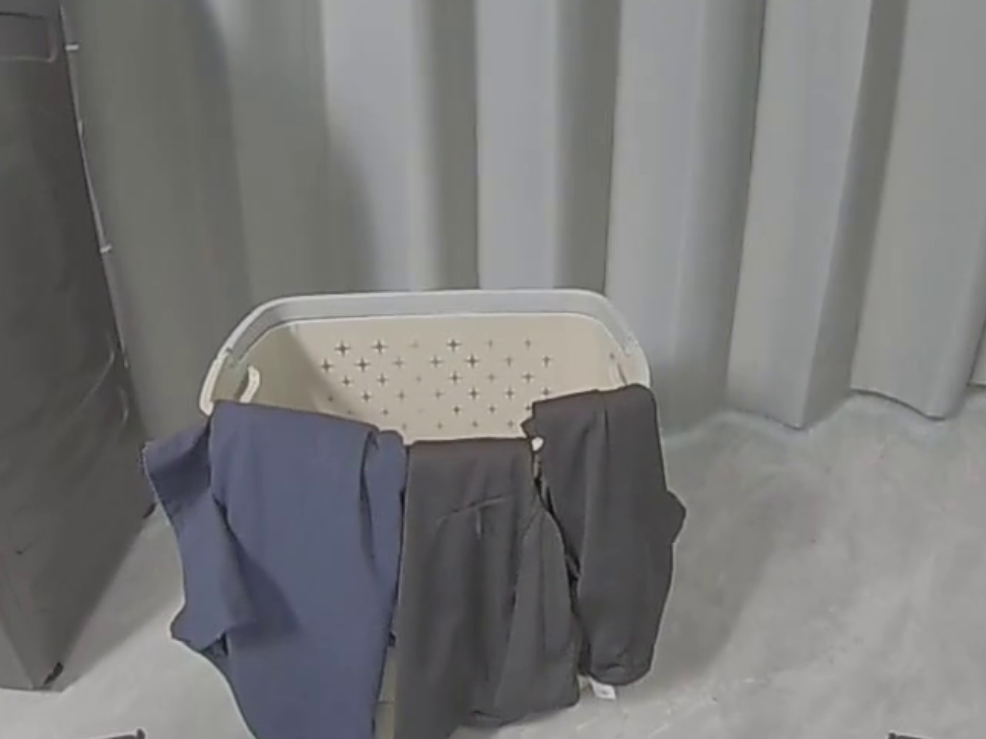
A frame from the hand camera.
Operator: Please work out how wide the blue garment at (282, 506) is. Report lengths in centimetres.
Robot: Probably around 17.3 centimetres.
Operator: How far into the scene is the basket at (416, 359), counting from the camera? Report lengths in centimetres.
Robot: I'd say 87.0 centimetres.
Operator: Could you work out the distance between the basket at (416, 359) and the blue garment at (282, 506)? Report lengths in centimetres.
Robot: ~29.2 centimetres
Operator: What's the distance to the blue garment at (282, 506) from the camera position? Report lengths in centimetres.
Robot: Its depth is about 61.3 centimetres.
